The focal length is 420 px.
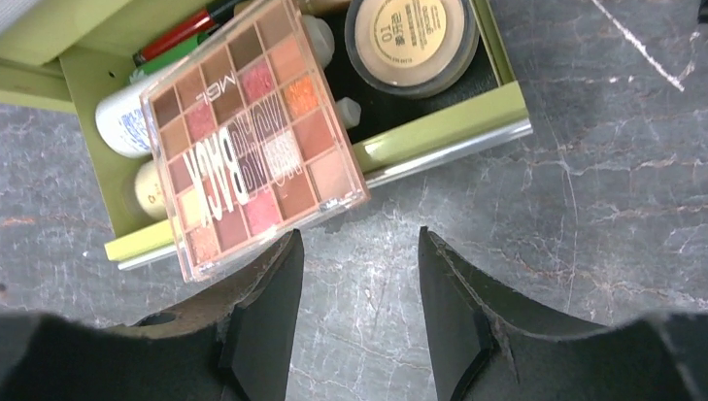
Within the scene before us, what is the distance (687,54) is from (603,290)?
0.113 m

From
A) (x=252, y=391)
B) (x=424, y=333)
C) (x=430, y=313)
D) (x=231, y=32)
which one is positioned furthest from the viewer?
(x=424, y=333)

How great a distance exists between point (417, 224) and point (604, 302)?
0.099 metres

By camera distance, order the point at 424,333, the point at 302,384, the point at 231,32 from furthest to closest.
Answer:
1. the point at 302,384
2. the point at 424,333
3. the point at 231,32

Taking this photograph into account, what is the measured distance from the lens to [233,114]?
19.7 cm

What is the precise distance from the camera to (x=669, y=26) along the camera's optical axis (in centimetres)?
18.1

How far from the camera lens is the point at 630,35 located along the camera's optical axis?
0.188 metres

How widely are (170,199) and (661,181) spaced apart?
9.21 inches

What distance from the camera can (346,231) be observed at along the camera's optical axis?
256mm

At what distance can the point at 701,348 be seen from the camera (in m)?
0.032

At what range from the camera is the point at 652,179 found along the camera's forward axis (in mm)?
187

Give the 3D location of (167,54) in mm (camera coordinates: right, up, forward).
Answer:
(-116, 91, 262)

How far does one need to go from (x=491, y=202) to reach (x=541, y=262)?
39 mm

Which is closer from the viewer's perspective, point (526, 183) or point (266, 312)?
point (266, 312)

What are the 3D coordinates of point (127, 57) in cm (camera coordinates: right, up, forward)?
(-15.7, 9.9, 29.2)

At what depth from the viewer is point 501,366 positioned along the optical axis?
60mm

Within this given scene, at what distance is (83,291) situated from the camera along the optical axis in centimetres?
37.2

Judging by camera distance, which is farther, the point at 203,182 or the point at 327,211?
the point at 203,182

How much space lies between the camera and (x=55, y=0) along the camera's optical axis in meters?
0.193

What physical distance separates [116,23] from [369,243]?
0.201 metres

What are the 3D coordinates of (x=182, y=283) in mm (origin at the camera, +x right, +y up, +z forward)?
(-128, -62, 318)

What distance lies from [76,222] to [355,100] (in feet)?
0.960

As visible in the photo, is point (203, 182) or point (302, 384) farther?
point (302, 384)
